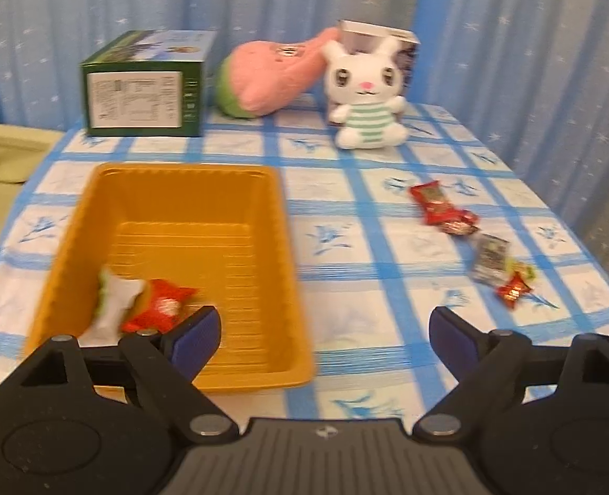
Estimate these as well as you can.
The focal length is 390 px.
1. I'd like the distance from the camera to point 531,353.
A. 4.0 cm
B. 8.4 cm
B. 8.4 cm
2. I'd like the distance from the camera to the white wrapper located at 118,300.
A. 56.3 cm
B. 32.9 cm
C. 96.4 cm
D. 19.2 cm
B. 32.9 cm
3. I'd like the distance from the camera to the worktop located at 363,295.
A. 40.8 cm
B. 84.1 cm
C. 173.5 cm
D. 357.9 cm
A. 40.8 cm
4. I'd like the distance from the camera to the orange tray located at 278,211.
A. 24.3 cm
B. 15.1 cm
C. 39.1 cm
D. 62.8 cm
C. 39.1 cm
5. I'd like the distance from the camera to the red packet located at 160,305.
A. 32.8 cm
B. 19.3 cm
A. 32.8 cm
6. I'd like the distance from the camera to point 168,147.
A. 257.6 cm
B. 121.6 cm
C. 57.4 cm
C. 57.4 cm
